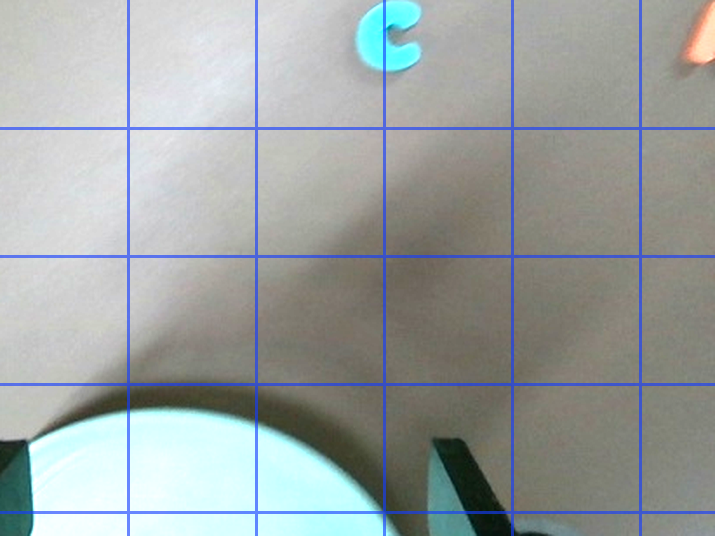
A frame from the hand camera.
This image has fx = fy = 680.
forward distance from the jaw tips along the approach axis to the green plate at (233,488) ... 9.4 cm
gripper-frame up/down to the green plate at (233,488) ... down 5.9 cm
